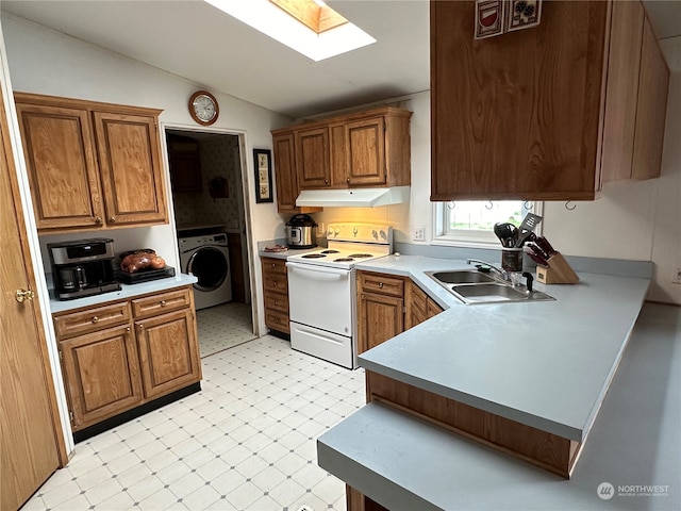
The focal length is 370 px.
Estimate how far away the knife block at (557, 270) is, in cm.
208.2
